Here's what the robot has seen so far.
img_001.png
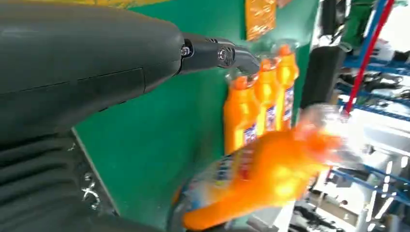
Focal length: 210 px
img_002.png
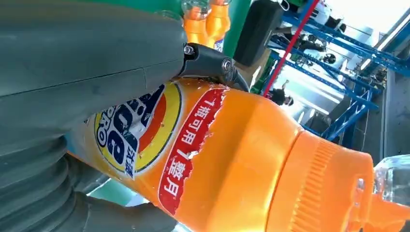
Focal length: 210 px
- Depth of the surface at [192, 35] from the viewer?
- approx. 42.2 cm
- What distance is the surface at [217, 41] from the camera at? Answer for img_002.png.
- approx. 51.7 cm
